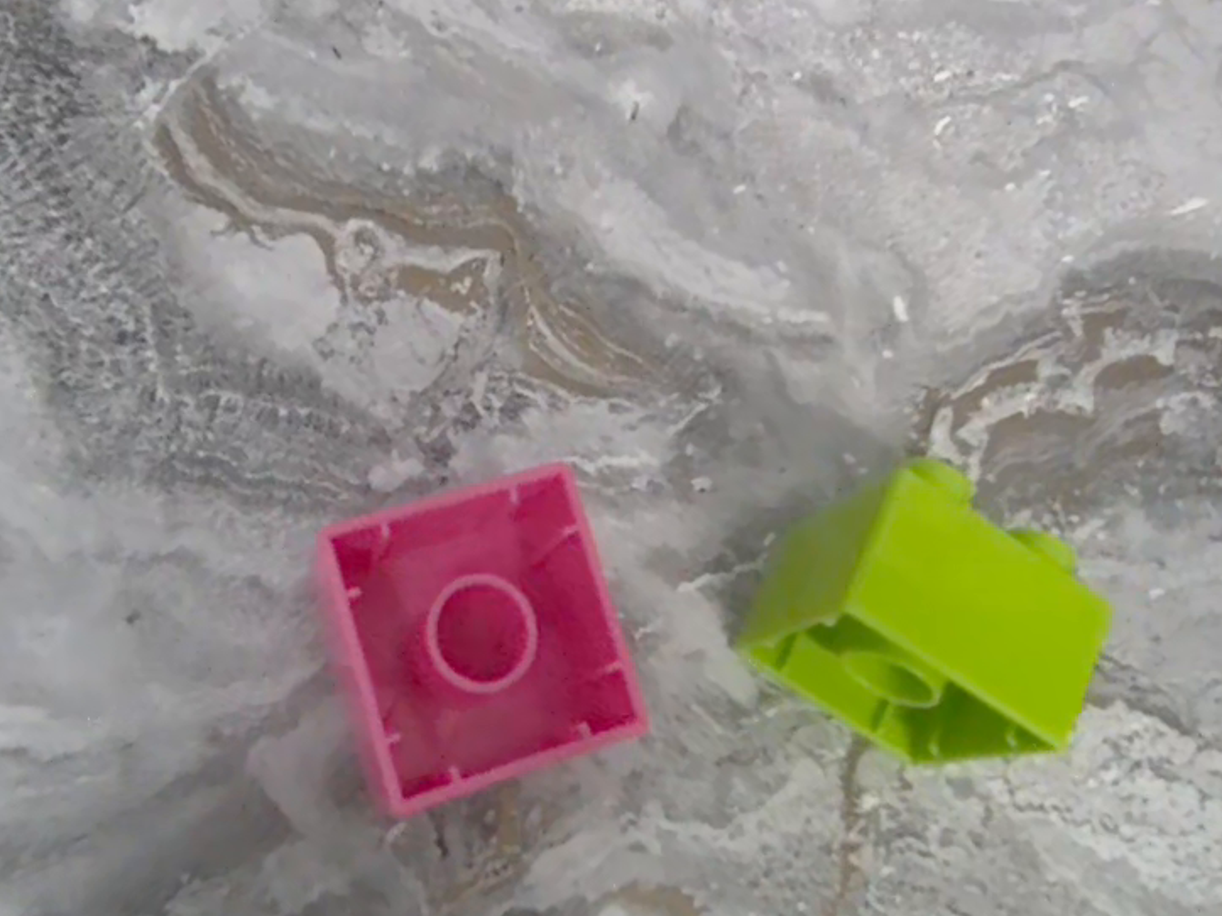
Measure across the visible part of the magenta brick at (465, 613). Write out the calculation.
Physical size ≈ 3.4 cm
Edge pixels: (430, 499), (516, 777)
Size in the image = √((516 - 430)² + (777 - 499)²) = 291 px
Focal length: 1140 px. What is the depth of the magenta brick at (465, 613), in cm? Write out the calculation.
Distance from the camera = focal length × physical size / size in the image = 1140 × 3.4 / 291 = 13.3 cm
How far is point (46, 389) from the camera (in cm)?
15.0
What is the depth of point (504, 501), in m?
0.14
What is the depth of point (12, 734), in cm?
14.1
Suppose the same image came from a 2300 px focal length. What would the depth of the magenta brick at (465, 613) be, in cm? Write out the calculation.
Distance from the camera = focal length × physical size / size in the image = 2300 × 3.4 / 291 = 26.9 cm
